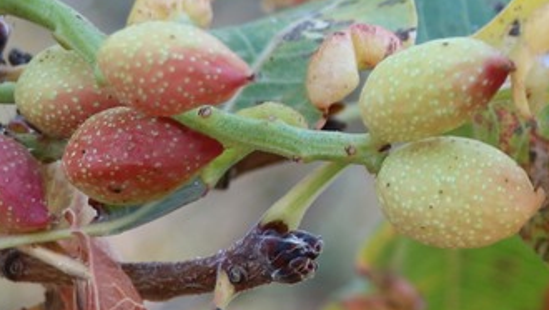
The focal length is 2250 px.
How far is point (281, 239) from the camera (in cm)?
22.0
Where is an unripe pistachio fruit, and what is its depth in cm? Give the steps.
Position in the image: (455, 192)
Opposite edges: (376, 182), (539, 204)
Apparent size = sqrt((539 - 376)^2 + (204 - 182)^2) = 164 px
Real size ≈ 1.6 cm
Distance from the camera = focal length * real size / apparent size = 2250 * 1.6 / 164 = 22.0 cm
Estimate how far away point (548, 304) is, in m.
0.33
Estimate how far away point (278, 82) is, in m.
0.24
